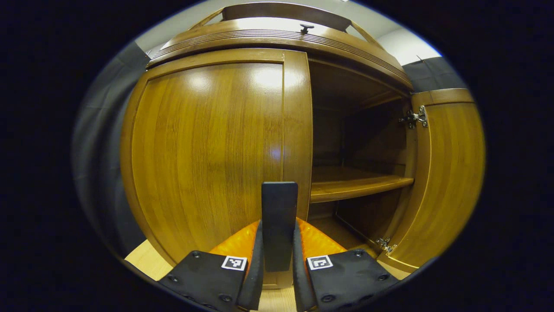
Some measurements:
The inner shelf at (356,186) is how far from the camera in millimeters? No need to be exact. 198 mm.
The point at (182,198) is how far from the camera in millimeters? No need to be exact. 140 mm.
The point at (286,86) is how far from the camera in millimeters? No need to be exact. 138 mm.
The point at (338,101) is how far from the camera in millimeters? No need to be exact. 338 mm.
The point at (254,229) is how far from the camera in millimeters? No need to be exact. 112 mm.
